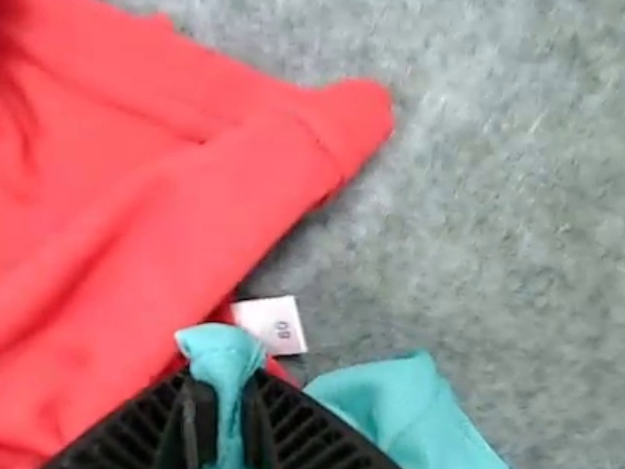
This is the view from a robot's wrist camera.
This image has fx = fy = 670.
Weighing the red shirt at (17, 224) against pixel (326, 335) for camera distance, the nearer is the red shirt at (17, 224).
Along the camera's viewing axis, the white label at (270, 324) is 16.3 centimetres out.
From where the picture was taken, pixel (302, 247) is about 16.3 centimetres away.
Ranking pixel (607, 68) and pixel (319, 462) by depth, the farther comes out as pixel (607, 68).
